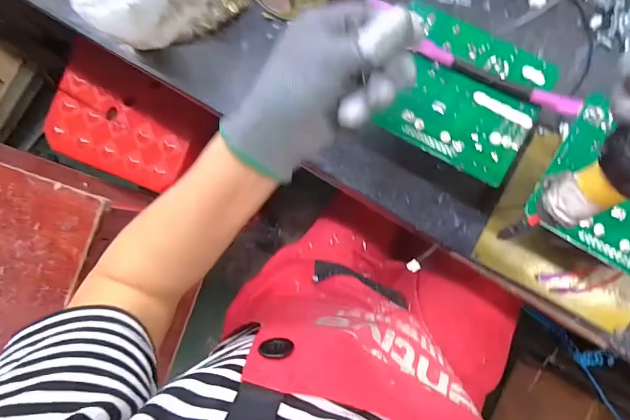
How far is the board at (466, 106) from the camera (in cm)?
33.6
